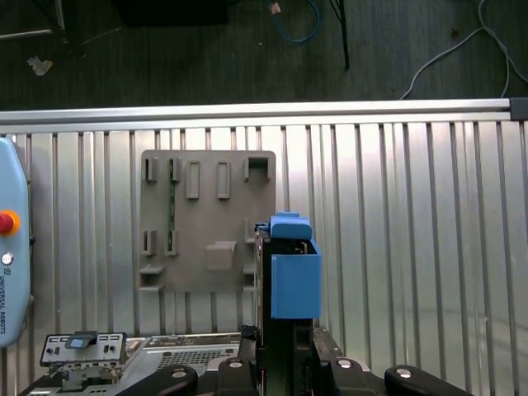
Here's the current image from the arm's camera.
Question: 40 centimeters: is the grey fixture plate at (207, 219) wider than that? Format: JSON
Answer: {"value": false}

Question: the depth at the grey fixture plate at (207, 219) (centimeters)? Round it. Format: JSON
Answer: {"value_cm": 50}

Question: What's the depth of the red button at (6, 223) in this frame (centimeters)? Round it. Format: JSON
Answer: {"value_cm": 44}

